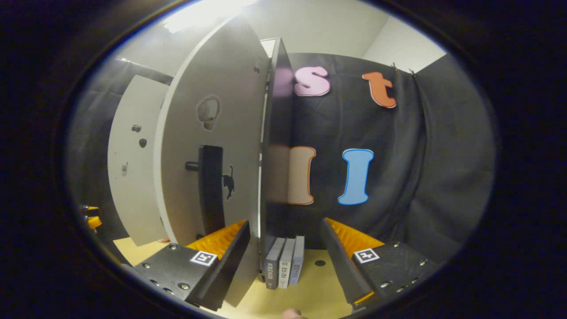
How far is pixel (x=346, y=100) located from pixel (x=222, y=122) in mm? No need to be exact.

642 mm

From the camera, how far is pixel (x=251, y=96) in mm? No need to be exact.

256 mm

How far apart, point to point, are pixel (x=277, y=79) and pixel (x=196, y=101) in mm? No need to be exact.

292 mm

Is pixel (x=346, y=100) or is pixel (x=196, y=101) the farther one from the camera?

Pixel (x=346, y=100)

